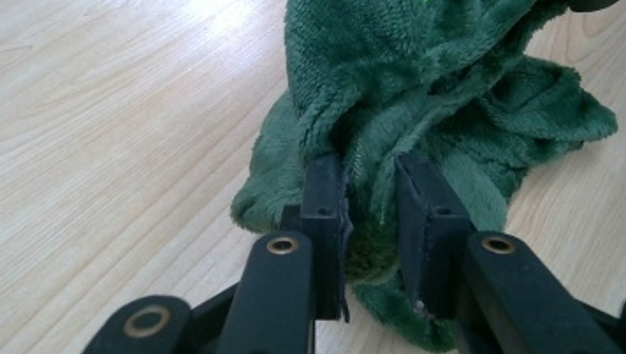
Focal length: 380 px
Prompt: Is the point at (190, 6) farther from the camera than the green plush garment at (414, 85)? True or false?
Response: True

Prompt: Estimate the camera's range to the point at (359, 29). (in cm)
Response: Roughly 9.5 cm.

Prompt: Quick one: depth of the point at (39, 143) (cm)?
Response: Somewhere near 20.9 cm.

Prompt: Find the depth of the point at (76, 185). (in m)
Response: The camera is 0.195 m from the point at (76, 185).

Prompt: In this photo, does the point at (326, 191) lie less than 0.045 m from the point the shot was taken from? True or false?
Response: False

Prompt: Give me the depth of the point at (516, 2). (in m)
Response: It's roughly 0.102 m from the lens.

